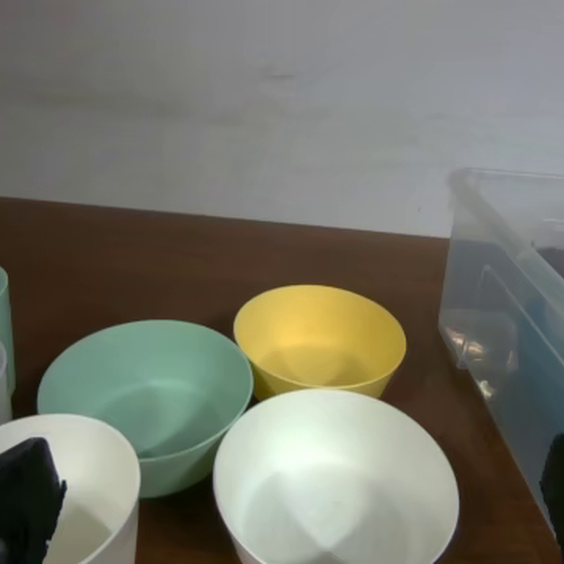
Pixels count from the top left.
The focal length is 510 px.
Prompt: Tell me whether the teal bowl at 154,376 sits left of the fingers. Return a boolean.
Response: True

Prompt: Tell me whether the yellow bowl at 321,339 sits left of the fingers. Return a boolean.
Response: False

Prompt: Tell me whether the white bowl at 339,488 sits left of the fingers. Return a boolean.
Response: False

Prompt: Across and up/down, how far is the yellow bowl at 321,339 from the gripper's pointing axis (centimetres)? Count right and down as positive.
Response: 1.2, 14.8

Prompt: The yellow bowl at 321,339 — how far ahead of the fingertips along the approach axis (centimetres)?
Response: 27.7

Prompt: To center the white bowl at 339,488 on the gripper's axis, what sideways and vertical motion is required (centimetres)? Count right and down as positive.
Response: 1.9, 16.0

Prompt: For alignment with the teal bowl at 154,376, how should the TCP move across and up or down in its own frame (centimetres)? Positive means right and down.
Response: -10.5, 13.9

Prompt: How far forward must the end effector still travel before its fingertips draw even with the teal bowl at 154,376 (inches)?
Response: 8.4

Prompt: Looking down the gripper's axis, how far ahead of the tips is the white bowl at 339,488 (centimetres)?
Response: 13.8

